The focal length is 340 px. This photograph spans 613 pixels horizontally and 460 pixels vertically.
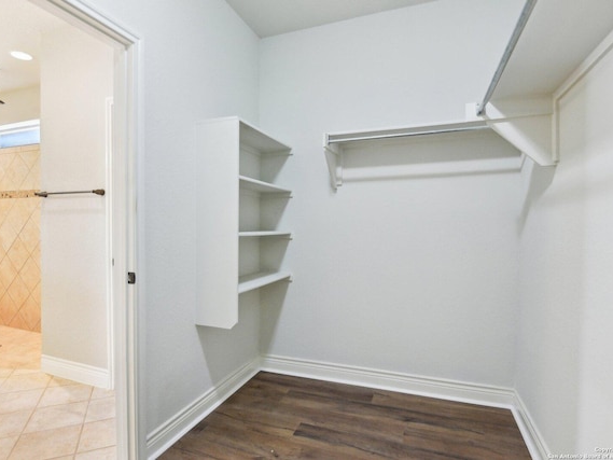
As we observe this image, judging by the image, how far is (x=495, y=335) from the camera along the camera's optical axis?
2.16 metres

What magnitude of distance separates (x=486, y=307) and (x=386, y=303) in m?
0.61

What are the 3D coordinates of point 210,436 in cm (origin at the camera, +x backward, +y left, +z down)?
(-177, 51, 109)

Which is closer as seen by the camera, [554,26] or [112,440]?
[554,26]

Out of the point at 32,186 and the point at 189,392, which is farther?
the point at 32,186

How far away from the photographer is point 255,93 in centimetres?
261

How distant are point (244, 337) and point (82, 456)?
109 centimetres

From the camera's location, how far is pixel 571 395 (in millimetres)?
1341

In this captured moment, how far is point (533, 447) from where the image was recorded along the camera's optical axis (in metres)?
1.70

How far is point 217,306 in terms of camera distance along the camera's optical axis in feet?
6.23

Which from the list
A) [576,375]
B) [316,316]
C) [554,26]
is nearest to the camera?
[554,26]

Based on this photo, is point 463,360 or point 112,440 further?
point 463,360

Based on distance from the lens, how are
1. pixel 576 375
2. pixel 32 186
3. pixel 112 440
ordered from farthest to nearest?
pixel 32 186, pixel 112 440, pixel 576 375

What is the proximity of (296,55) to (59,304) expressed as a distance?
2575 millimetres

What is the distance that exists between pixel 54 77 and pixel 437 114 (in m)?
2.77

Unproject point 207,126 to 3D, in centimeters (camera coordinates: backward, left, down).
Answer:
(-192, 56, -59)

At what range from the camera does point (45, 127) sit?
99.0 inches

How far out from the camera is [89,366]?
2.39m

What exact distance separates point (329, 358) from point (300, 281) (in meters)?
0.59

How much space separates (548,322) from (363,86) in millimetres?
1783

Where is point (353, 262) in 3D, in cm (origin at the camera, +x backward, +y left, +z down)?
(-243, -33, 23)

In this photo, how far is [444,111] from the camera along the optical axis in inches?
87.7

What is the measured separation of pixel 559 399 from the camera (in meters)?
1.45
